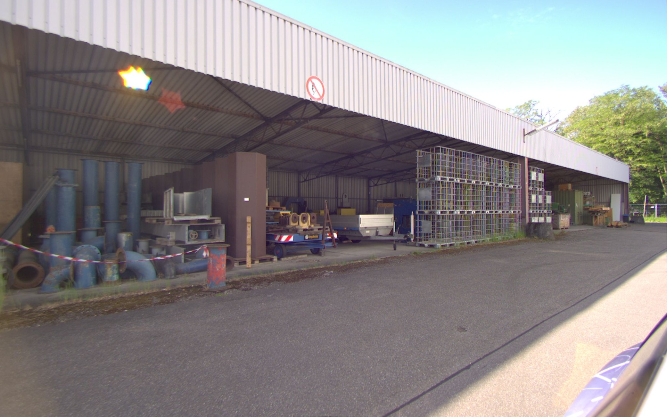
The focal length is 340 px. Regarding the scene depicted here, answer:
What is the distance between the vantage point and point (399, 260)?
9210mm

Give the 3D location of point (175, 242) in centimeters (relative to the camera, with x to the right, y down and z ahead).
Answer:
(-382, 90, 856)

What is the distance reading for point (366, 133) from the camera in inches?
697

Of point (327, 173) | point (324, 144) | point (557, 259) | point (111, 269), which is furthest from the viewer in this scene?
point (327, 173)

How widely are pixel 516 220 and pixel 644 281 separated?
10172 mm

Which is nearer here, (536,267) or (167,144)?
(536,267)

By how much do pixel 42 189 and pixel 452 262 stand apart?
9397 millimetres

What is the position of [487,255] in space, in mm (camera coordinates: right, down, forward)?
(4798, 1501, 10449)

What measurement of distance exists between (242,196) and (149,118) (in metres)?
7.74

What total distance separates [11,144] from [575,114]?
6404 cm

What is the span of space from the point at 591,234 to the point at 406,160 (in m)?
11.5

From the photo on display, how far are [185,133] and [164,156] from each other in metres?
4.52

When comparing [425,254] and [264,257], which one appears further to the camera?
[425,254]

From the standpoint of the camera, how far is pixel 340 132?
16.8 meters

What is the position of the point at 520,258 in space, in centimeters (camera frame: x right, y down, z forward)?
(550, 148, 992)

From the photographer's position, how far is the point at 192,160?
20463mm

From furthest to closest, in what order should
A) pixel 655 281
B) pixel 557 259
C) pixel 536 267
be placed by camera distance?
pixel 557 259, pixel 536 267, pixel 655 281

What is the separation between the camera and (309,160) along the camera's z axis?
22500mm

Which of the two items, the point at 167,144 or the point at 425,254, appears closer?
the point at 425,254

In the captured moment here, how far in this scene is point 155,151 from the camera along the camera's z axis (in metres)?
17.9

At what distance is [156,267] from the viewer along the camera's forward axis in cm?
690

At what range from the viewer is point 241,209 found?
839 cm

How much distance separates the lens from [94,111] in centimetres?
1250
